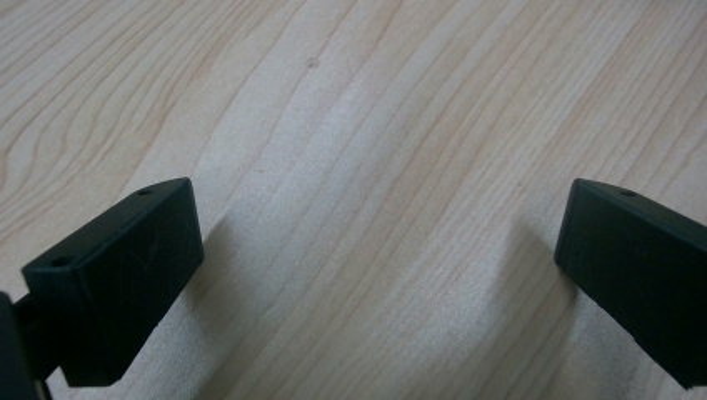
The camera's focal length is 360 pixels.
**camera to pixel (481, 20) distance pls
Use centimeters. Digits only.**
12.7

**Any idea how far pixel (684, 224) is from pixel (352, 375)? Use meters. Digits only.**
0.072

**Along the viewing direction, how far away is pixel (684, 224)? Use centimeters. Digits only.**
6.2

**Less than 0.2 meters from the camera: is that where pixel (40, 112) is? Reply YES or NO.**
YES

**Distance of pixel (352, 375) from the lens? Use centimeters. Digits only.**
8.5

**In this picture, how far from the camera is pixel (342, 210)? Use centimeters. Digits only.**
10.0

